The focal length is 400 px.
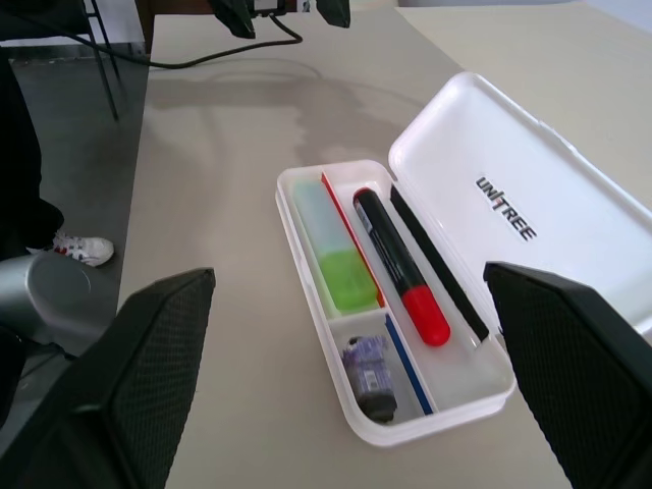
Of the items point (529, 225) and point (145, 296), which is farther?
point (529, 225)

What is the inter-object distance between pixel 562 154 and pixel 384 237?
11.4 centimetres

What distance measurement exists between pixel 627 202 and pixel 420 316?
0.381ft

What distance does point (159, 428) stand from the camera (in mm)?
66

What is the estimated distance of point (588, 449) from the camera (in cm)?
6.4

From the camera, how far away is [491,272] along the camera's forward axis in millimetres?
100

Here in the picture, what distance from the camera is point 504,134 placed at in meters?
0.263

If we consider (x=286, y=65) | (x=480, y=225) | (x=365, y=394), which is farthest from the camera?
(x=286, y=65)

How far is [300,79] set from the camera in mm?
463

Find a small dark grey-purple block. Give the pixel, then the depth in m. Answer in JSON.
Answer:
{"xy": [369, 374], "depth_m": 0.200}

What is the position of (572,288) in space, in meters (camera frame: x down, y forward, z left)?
(0.008, 0.074, -0.047)

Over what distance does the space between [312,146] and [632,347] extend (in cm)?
33.3

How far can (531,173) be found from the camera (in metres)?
0.238

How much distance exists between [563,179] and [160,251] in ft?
0.839

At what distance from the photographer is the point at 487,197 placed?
0.838 feet

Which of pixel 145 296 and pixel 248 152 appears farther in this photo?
pixel 248 152

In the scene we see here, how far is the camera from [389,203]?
1.022 feet

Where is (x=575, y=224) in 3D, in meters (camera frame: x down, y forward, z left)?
(-0.011, 0.209, -0.134)
